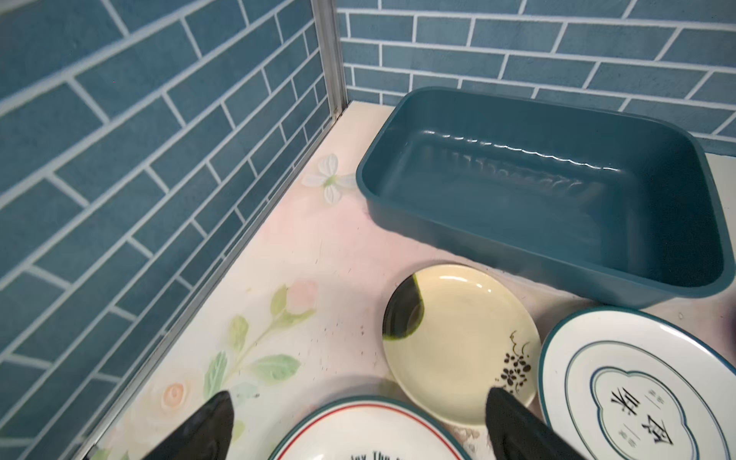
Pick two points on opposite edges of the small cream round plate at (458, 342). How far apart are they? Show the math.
Physical size ~ 15.5 cm
Opposite edges: (393, 377), (525, 310)
Apparent size = sqrt((525 - 393)**2 + (377 - 310)**2) = 148 px
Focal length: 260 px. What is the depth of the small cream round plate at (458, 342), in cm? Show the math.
Depth = focal length * physical size / apparent size = 260 * 15.5 / 148 = 27.2 cm
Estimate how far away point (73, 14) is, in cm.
21.1
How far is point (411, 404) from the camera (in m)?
0.25
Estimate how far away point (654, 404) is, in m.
0.23
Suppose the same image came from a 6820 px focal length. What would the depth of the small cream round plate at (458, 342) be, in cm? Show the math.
Depth = focal length * physical size / apparent size = 6820 * 15.5 / 148 = 714.3 cm
